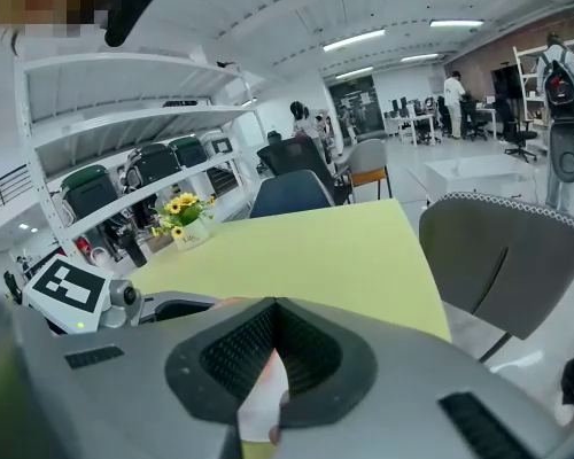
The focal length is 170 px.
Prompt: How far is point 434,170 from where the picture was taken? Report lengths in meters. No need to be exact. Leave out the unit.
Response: 1.26

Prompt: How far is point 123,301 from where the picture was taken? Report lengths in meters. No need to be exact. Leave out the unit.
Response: 0.12

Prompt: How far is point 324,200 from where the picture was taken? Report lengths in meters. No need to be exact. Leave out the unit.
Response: 0.73

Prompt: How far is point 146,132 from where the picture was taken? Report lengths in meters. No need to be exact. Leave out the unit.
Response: 0.95

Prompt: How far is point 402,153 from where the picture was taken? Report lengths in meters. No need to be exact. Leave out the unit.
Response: 3.44

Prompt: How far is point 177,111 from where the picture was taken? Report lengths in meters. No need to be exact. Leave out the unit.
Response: 0.88

